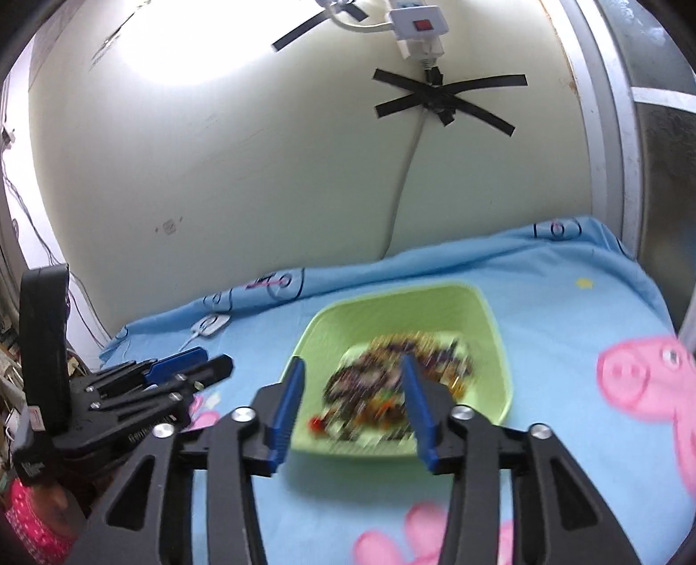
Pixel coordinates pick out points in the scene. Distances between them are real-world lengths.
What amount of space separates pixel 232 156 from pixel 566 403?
498 millimetres

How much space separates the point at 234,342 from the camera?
0.39 metres

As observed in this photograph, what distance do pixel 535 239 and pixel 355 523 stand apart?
1.284 ft

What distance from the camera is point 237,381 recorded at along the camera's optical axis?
30.9 cm

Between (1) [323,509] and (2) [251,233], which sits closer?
(1) [323,509]

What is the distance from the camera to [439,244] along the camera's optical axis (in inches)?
15.39

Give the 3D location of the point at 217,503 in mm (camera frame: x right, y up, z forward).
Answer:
(-29, -47, 40)

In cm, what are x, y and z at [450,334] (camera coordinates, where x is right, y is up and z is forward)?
(10.4, -5.2, 26.1)

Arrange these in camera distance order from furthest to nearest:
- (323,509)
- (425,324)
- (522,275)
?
1. (522,275)
2. (425,324)
3. (323,509)

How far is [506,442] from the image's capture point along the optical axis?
6.3cm

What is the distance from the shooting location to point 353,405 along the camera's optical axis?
8.05 inches

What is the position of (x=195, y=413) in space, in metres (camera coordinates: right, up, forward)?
(-0.191, -0.161, 0.274)

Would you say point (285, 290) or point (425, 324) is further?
point (285, 290)

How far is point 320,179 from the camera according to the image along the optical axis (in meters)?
0.37

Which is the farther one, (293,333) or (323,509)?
(293,333)

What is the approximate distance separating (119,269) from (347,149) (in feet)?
1.98

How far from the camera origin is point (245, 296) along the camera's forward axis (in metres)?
0.45

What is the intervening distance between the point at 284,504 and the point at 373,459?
8.1cm

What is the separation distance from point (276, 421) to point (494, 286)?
0.31m

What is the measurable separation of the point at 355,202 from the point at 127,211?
0.48 m

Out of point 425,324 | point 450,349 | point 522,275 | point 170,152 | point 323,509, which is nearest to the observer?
point 323,509

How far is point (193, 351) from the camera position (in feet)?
0.65

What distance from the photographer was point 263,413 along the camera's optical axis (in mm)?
79
